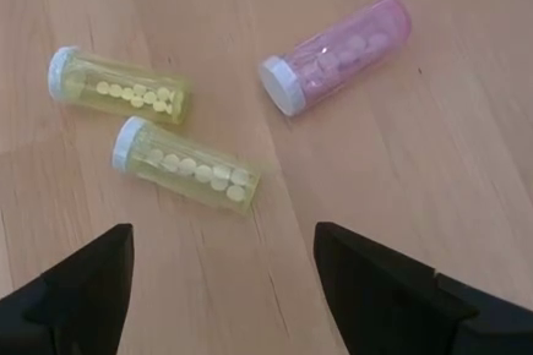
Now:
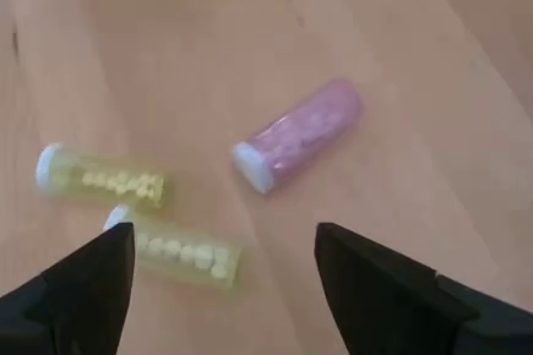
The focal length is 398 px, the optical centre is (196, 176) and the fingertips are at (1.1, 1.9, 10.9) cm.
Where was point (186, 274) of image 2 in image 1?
[200, 194]
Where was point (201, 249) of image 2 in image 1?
[218, 168]
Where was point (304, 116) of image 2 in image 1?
[345, 36]
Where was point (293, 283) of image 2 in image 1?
[313, 211]
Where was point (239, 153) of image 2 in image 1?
[268, 69]
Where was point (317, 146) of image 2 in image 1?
[356, 69]
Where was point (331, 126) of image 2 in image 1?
[373, 48]
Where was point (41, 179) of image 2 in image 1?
[52, 84]
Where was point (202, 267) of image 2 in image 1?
[218, 188]
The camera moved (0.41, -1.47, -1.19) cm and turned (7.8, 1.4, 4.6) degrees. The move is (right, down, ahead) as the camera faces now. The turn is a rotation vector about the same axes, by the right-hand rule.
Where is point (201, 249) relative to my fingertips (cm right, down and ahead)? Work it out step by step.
In image 1: (218, 168)
Lens distortion: small
Without the rotation = (218, 168) rotated by (-7.8, -1.4, -4.6) degrees = (210, 221)
Parallax in y = 221 - 249 = -28 px
Pixels from centre = 221 - 176 = 45 px
Depth = (focal length × move down - pixels from centre × move ahead) / parallax = (398 × (-1.47) - 45 × (-1.19)) / (-28) = (-585.06 - (-53.55)) / (-28) = -531.51 / (-28) = 19.0 cm
Right of the camera = (x - centre x) × depth / focal length = (201 - 196) × 19.0 / 398 = 0.2 cm
Down from the camera = (y - centre y) × depth / focal length = (249 - 176) × 19.0 / 398 = 3.5 cm
Offset = (right, down, depth) - fingertips = (0.2, 3.5, 19.0) - (1.1, 1.9, 10.9) = (-0.9, 1.6, 8.1) cm
Between the fingers? no
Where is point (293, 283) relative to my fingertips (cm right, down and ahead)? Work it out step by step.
In image 1: (313, 211)
Lens distortion: small
Without the rotation = (313, 211) rotated by (-7.8, -1.4, -4.6) degrees = (309, 257)
Parallax in y = 257 - 283 = -26 px
Pixels from centre = 257 - 176 = 81 px
Depth = (focal length × move down - pixels from centre × move ahead) / parallax = (398 × (-1.47) - 81 × (-1.19)) / (-26) = (-585.06 - (-96.39)) / (-26) = -488.67 / (-26) = 18.8 cm
Right of the camera = (x - centre x) × depth / focal length = (293 - 196) × 18.8 / 398 = 4.6 cm
Down from the camera = (y - centre y) × depth / focal length = (283 - 176) × 18.8 / 398 = 5.1 cm
Offset = (right, down, depth) - fingertips = (4.6, 5.1, 18.8) - (1.1, 1.9, 10.9) = (3.5, 3.2, 7.9) cm
Between the fingers? no
